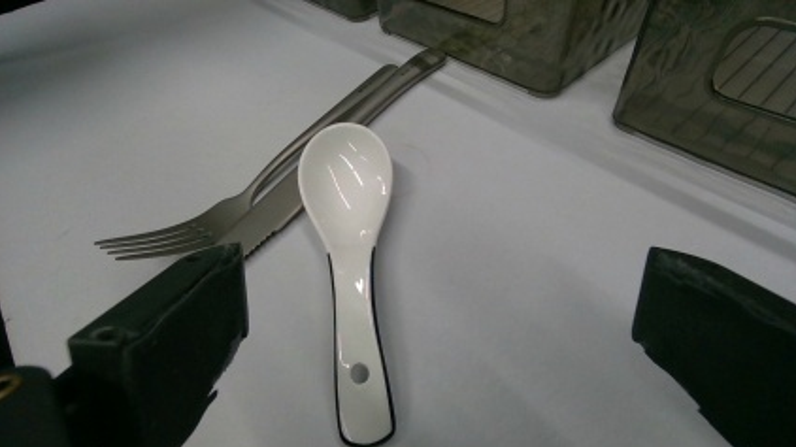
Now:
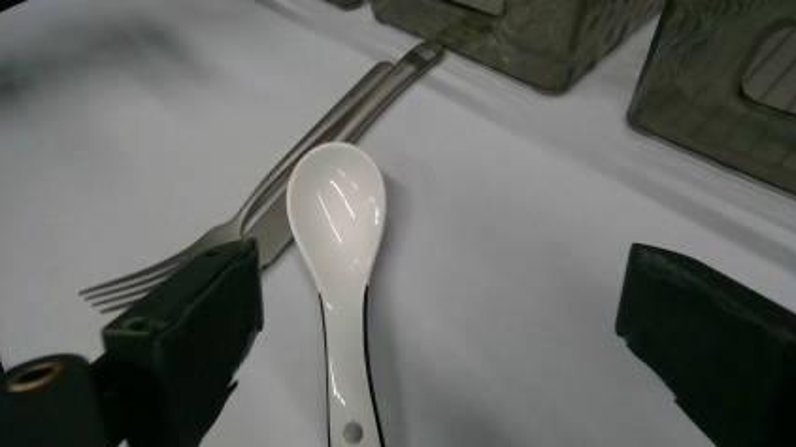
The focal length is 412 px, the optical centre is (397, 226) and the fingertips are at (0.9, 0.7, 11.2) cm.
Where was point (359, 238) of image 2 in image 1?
[367, 205]
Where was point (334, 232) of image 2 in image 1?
[343, 200]
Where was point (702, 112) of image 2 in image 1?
[681, 113]
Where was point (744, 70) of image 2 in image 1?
[716, 71]
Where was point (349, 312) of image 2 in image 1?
[356, 274]
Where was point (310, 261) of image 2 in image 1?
[319, 225]
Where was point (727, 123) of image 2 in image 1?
[703, 120]
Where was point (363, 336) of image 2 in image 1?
[370, 295]
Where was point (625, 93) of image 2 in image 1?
[610, 97]
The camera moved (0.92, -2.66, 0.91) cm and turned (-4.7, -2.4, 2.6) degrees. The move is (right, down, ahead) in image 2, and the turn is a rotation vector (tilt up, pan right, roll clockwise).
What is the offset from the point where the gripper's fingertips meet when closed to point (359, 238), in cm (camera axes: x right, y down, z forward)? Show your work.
Same point in image 1: (367, 205)
Lens distortion: small
Without the rotation = (367, 205) rotated by (4.7, 2.4, -2.6) degrees = (382, 172)
Disparity in y = 172 − 238 = -66 px
Pixels from centre = 172 − 226 = -54 px
Depth = (focal length × move down − pixels from centre × move ahead) / disparity = (412 × (-2.66) − (-54) × 0.91) / (-66) = (-1095.92 − (-49.14)) / (-66) = -1046.78 / (-66) = 15.9 cm
Right of the camera = (x − centre x) × depth / focal length = (359 − 397) × 15.9 / 412 = -1.5 cm
Down from the camera = (y − centre y) × depth / focal length = (238 − 226) × 15.9 / 412 = 0.5 cm
From the fingertips = (right, down, depth) − fingertips = (-1.5, 0.5, 15.9) − (0.9, 0.7, 11.2) = (-2.4, -0.2, 4.7) cm
Between the fingers? no
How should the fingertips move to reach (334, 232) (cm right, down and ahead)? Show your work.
Same point in image 1: (343, 200)
Lens distortion: small
Without the rotation = (343, 200) rotated by (4.7, 2.4, -2.6) degrees = (358, 168)
Disparity in y = 168 − 232 = -64 px
Pixels from centre = 168 − 226 = -58 px
Depth = (focal length × move down − pixels from centre × move ahead) / disparity = (412 × (-2.66) − (-58) × 0.91) / (-64) = (-1095.92 − (-52.78)) / (-64) = -1043.14 / (-64) = 16.3 cm
Right of the camera = (x − centre x) × depth / focal length = (334 − 397) × 16.3 / 412 = -2.5 cm
Down from the camera = (y − centre y) × depth / focal length = (232 − 226) × 16.3 / 412 = 0.2 cm
From the fingertips = (right, down, depth) − fingertips = (-2.5, 0.2, 16.3) − (0.9, 0.7, 11.2) = (-3.4, -0.5, 5.1) cm
Between the fingers? no
